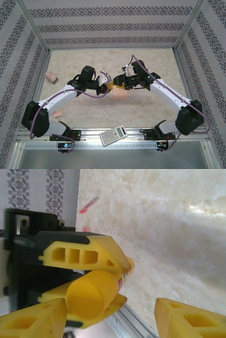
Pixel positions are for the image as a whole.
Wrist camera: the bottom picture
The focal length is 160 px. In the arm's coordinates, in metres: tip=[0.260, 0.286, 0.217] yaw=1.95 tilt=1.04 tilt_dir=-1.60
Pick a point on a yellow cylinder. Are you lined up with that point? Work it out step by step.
Yellow cylinder: pixel (95, 289)
Going straight down, the gripper lands at: (110, 305)
Gap right in the image ~ -0.003 m
Gap up in the image ~ 0.011 m
Image right, in the arm's axes = (cos(yaw), sin(yaw)) = (cos(1.95), sin(1.95)) = (-0.370, 0.929)
Image up, in the arm's axes = (-sin(yaw), cos(yaw)) = (-0.929, -0.370)
Move = gap right * image right + gap up * image up = -0.003 * (-0.370, 0.929) + 0.011 * (-0.929, -0.370) = (-0.009, -0.007) m
Target = tip + move = (0.260, 0.286) + (-0.009, -0.007) = (0.251, 0.279) m
Distance to move = sqrt((-0.009)**2 + (-0.007)**2) = 0.011 m
Lined up (within 0.02 m)? 0.011 < 0.02, so yes
